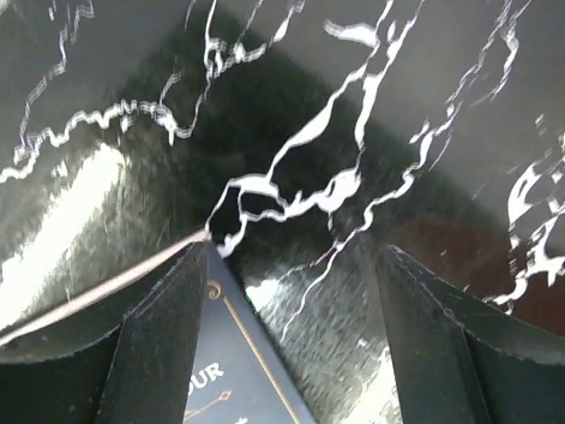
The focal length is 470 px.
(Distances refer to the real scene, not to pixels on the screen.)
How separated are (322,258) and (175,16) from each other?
114 mm

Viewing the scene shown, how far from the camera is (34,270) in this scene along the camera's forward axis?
18.4cm

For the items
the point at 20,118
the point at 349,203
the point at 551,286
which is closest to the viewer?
the point at 20,118

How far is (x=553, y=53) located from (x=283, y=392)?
190 mm

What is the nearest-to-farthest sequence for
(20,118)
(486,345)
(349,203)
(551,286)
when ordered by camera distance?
(486,345)
(20,118)
(349,203)
(551,286)

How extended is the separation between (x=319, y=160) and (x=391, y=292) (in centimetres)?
7.7

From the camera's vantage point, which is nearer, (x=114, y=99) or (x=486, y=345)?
(x=486, y=345)

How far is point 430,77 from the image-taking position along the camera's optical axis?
19.6 cm

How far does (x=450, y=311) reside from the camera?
8.9cm

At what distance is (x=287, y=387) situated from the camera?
0.193 m

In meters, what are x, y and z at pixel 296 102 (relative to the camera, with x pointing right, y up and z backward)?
(0.006, 0.044, -0.189)

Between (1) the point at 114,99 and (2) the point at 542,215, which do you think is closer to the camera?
(1) the point at 114,99

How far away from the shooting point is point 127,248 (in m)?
0.188

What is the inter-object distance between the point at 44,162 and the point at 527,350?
0.563ft

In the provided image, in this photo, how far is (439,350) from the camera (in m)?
0.090

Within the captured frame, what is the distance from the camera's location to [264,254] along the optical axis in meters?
0.197

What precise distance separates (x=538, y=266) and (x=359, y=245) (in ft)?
0.302

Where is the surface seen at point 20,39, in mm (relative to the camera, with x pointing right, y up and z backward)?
(-95, 63, -169)

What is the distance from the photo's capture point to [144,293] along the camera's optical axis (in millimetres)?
100

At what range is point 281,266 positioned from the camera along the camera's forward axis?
0.200m

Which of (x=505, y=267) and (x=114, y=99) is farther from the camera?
(x=505, y=267)

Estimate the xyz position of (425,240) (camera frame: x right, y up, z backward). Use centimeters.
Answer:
(6.4, -1.3, -20.8)

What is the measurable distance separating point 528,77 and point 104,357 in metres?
0.207
